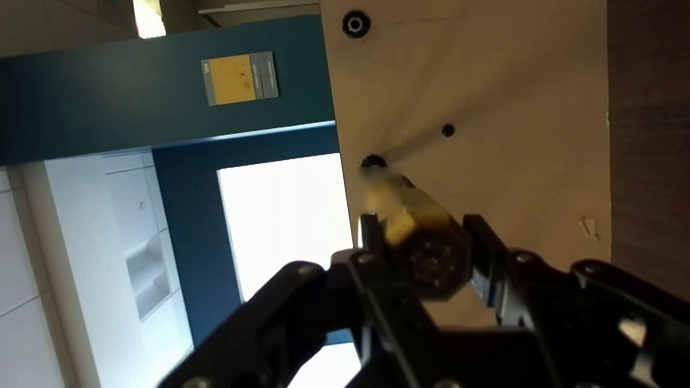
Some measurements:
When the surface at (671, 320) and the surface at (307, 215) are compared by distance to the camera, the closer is the surface at (671, 320).
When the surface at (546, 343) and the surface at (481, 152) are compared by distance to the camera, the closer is the surface at (546, 343).
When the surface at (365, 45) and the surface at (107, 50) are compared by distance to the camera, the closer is the surface at (365, 45).
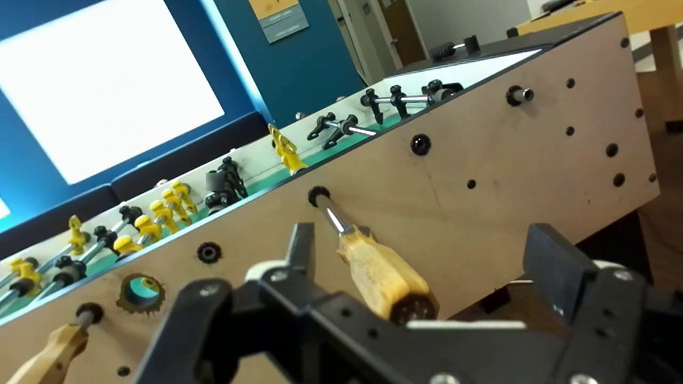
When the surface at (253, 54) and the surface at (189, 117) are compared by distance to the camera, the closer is the surface at (253, 54).
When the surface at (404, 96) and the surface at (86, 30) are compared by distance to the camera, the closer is the surface at (404, 96).
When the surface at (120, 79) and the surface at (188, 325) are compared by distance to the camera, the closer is the surface at (188, 325).
